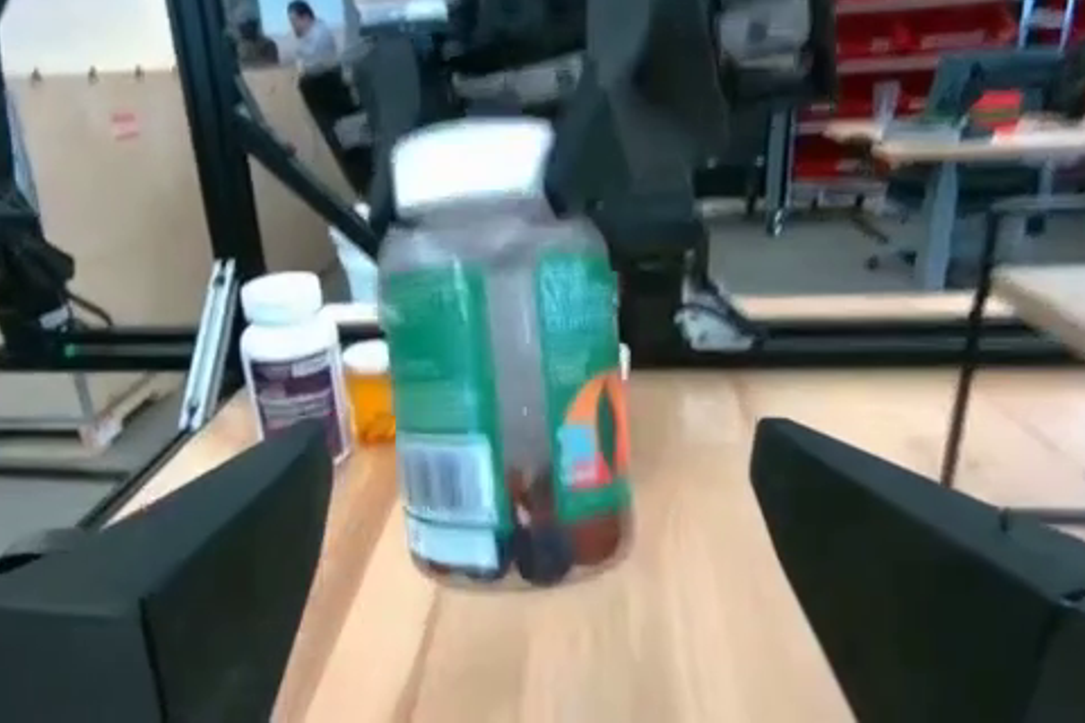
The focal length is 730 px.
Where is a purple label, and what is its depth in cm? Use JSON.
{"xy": [294, 398], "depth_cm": 48.0}
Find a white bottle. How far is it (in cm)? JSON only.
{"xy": [290, 337], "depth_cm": 47.3}
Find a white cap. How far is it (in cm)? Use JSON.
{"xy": [464, 159], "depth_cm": 18.3}
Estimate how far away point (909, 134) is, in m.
2.287
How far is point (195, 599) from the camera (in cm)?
6.5
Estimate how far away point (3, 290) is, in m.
0.697
